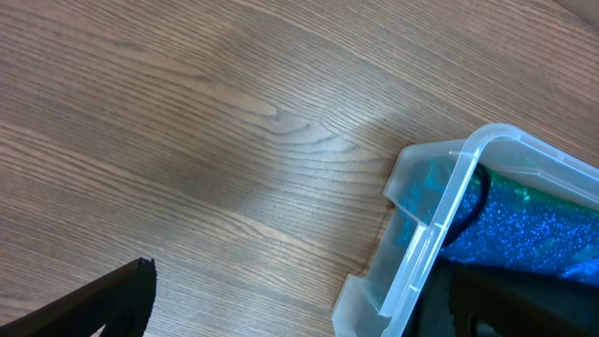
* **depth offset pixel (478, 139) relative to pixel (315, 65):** -4.3 in
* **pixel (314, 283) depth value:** 14.0 in
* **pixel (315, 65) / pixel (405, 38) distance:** 4.2 in
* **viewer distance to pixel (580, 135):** 15.3 in
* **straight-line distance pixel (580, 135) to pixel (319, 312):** 15.8 in
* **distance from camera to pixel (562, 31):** 14.4 in
